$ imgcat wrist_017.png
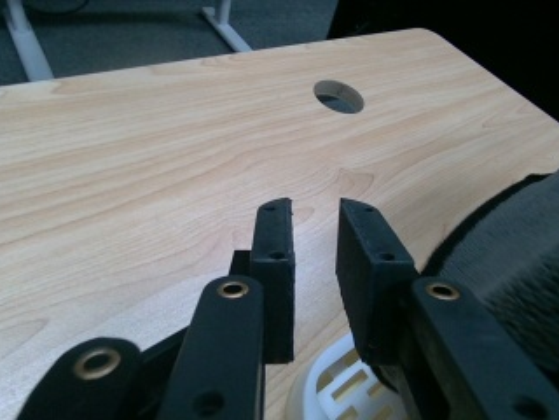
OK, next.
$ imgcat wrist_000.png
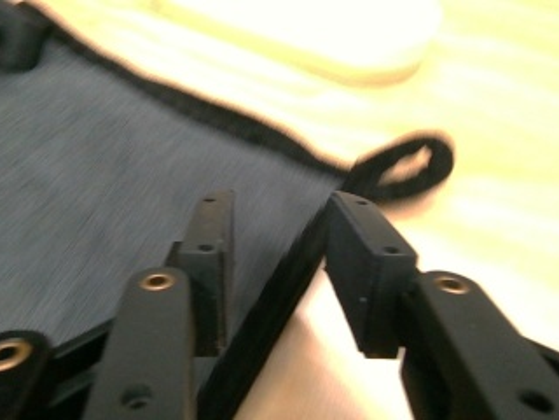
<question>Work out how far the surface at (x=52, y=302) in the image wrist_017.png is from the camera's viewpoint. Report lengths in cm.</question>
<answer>~17.9 centimeters</answer>
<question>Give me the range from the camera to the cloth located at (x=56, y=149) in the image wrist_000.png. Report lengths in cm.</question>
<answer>~14.6 centimeters</answer>
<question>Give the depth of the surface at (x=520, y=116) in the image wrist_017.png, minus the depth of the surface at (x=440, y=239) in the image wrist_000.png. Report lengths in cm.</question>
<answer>27.2 centimeters</answer>
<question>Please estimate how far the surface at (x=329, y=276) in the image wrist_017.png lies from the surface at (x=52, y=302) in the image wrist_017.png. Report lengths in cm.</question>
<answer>~14.6 centimeters</answer>
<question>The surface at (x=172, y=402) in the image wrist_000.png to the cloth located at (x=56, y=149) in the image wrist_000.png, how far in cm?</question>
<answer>~13.6 centimeters</answer>
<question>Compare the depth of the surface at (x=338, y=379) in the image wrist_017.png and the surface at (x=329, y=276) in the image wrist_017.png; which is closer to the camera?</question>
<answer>The surface at (x=338, y=379) in the image wrist_017.png</answer>
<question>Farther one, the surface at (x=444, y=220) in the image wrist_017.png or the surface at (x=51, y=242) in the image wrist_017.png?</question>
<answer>The surface at (x=444, y=220) in the image wrist_017.png</answer>
